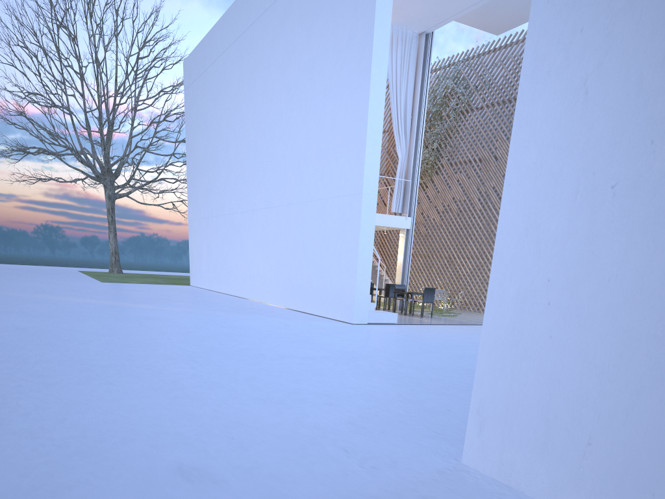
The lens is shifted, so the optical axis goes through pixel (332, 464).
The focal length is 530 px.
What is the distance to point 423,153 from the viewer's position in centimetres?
1005

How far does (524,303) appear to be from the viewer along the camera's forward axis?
159cm

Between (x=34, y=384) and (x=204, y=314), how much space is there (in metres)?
3.97

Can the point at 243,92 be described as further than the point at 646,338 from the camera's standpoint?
Yes

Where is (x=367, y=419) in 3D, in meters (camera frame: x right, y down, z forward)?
(0.16, -0.20, 2.38)

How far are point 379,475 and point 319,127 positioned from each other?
6227mm

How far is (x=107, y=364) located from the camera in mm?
3192

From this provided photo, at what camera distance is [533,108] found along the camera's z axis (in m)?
1.48

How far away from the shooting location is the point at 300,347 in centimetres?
429

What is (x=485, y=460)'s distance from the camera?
1.81 meters

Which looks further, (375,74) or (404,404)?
(375,74)

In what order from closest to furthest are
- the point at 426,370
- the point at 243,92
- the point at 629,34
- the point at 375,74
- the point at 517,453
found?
the point at 629,34, the point at 517,453, the point at 426,370, the point at 375,74, the point at 243,92

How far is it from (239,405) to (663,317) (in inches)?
68.2

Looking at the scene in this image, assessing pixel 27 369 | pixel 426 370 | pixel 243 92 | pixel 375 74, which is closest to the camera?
pixel 27 369

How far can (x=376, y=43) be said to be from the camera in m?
5.33

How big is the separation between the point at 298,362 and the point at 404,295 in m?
5.18

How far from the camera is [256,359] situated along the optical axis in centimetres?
366

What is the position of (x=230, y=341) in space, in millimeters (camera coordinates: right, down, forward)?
(-837, -1013, 4402)

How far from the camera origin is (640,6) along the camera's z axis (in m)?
1.21

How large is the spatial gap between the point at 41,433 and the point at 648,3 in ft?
6.97

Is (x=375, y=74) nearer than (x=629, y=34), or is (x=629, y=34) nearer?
(x=629, y=34)

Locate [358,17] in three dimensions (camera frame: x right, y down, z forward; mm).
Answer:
(263, -4582, 5485)

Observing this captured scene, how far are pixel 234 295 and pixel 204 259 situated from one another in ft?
6.29
